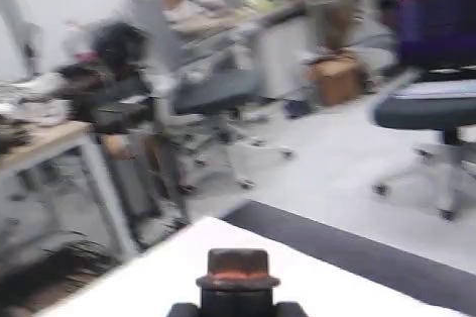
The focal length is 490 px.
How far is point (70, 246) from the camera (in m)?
2.151
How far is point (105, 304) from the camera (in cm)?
67.1
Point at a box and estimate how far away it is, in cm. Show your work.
Position in the image: (337, 76)
Endpoints: (317, 87), (362, 72)
Apparent span = sqrt((362 - 317)^2 + (87 - 72)^2) = 47 px
Physical span: about 31.2 cm
Depth = focal length * physical span / apparent span = 490 * 31.2 / 47 = 325.3 cm
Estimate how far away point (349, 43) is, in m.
3.628
